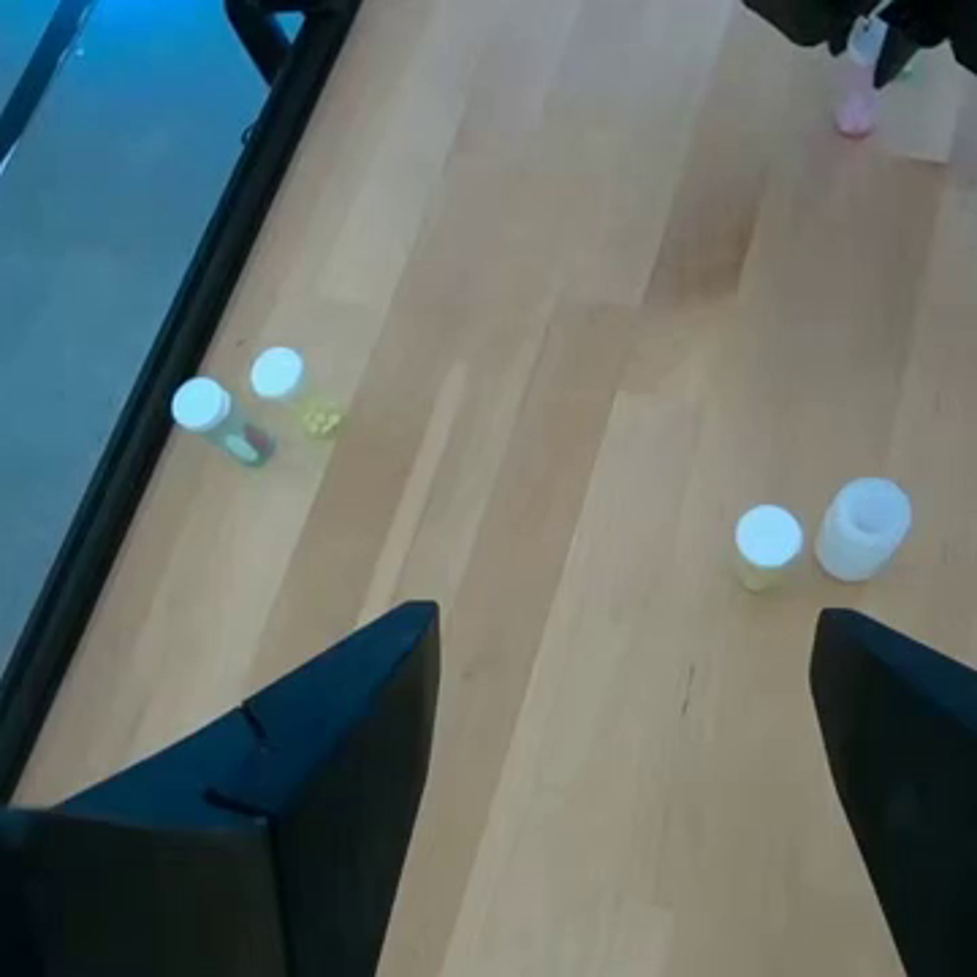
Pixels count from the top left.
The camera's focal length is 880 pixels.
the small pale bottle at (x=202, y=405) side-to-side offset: Left by 18.4 centimeters.
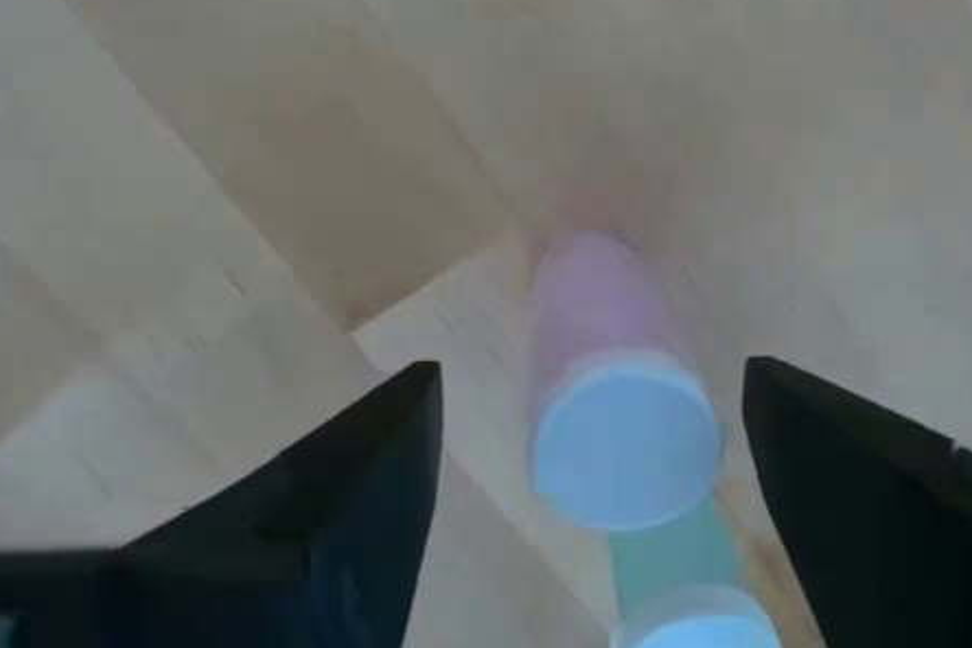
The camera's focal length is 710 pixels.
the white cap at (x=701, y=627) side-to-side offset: Right by 1.5 centimeters.
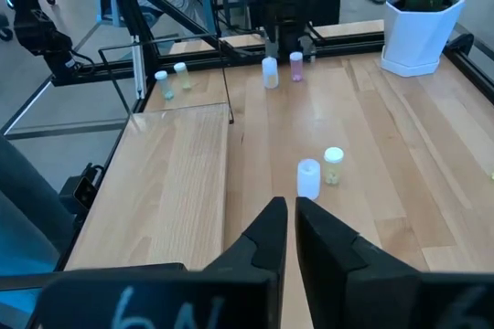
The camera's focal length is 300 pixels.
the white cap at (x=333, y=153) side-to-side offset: Right by 9.6 centimeters.
